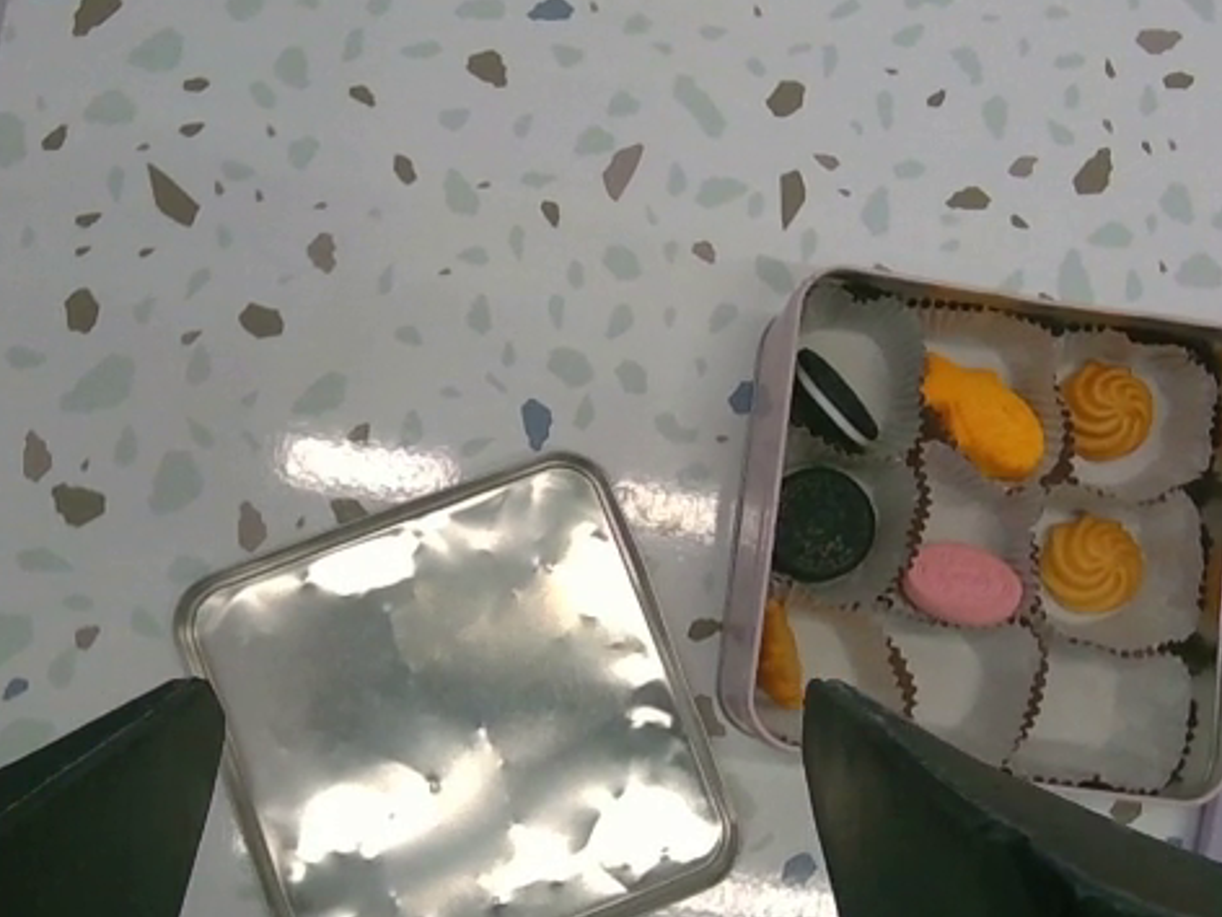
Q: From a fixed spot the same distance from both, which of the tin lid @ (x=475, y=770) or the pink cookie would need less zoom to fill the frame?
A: The tin lid.
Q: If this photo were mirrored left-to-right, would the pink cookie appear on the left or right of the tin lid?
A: Left.
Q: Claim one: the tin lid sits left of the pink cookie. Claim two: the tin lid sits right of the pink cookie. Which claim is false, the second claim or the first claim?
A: The second claim.
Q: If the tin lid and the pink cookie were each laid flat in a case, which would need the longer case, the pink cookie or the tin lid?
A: The tin lid.
